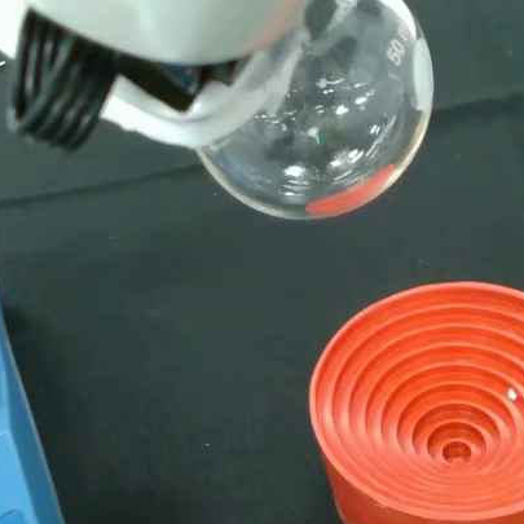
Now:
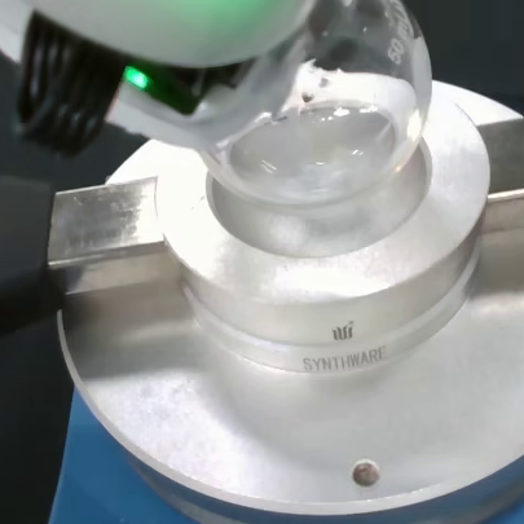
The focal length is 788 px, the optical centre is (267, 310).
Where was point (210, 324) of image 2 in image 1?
out of view
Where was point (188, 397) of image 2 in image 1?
out of view
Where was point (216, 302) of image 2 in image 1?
out of view
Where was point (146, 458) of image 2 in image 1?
out of view
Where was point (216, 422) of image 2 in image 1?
out of view
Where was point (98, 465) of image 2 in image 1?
out of view
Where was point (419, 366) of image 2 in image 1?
out of view
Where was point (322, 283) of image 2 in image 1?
out of view
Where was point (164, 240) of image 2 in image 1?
out of view
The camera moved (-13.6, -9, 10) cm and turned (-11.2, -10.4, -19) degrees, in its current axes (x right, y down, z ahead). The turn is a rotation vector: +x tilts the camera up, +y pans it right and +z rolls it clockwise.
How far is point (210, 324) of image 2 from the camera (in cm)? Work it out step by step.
In image 1: out of view, so can't triangulate
Estimated depth ≈ 19.0 cm
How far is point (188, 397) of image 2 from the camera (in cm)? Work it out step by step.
In image 1: out of view, so can't triangulate
Estimated depth ≈ 18.5 cm
